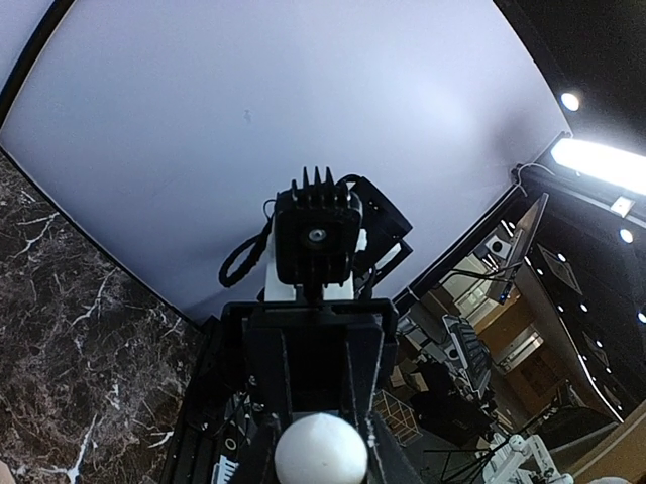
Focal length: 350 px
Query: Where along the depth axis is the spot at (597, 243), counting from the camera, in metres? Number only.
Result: 3.199
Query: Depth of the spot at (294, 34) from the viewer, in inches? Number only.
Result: 22.1
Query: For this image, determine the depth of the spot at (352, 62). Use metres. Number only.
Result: 0.583
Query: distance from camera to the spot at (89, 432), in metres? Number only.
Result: 0.341
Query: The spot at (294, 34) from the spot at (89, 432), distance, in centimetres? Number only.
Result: 71.8
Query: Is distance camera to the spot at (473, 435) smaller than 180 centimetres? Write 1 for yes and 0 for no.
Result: 0
